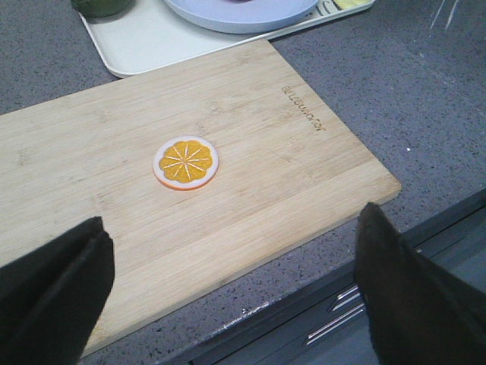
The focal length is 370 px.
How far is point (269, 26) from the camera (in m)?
0.45
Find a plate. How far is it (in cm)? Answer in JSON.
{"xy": [245, 15], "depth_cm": 49.3}
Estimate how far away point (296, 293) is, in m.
0.28
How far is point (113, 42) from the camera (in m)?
0.45
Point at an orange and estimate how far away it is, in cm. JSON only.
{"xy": [186, 163], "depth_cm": 32.8}
